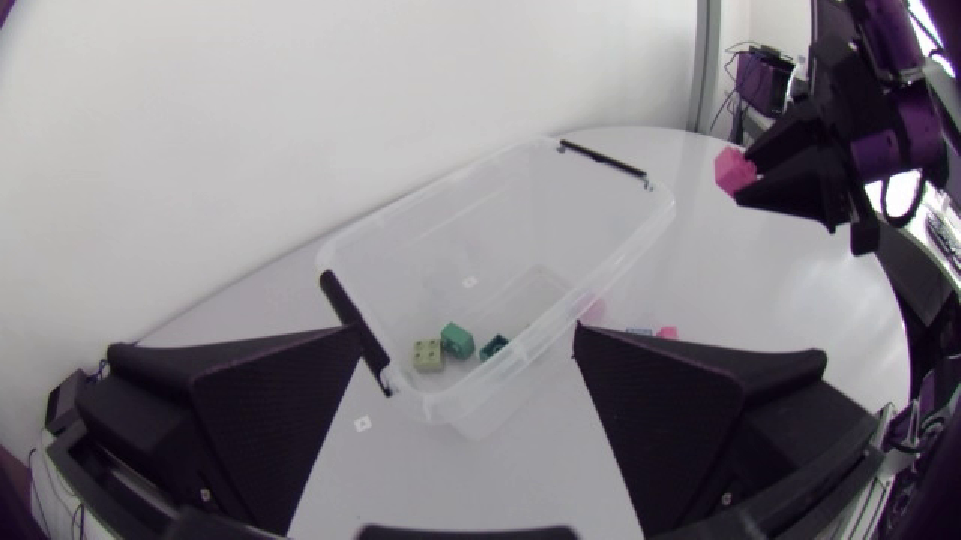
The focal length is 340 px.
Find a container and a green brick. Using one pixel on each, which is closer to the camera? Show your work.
Container: pixel (496, 252), depth: about 41.2 cm
Green brick: pixel (455, 336), depth: about 36.0 cm
Compare the depths: 36.0 < 41.2
Answer: green brick
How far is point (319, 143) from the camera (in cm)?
51.6
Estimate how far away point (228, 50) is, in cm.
34.9
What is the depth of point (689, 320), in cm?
35.6
